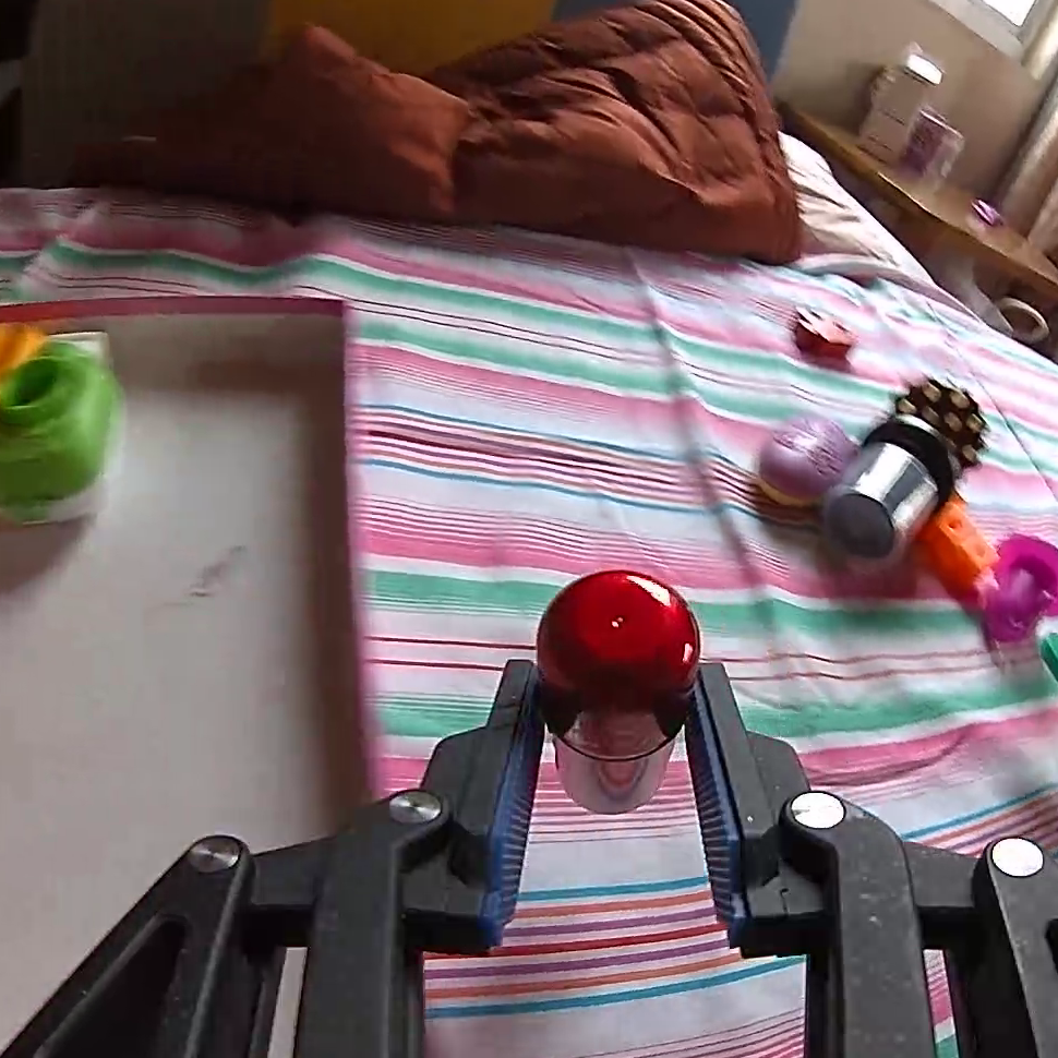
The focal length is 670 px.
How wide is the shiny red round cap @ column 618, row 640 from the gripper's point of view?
approx. 2.6 cm

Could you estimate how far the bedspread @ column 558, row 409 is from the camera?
approx. 29.5 cm

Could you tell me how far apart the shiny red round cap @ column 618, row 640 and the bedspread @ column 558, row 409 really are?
approx. 20.5 cm

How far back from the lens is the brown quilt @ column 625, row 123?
approx. 41.7 cm

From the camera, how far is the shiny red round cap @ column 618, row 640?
approx. 10.1 cm

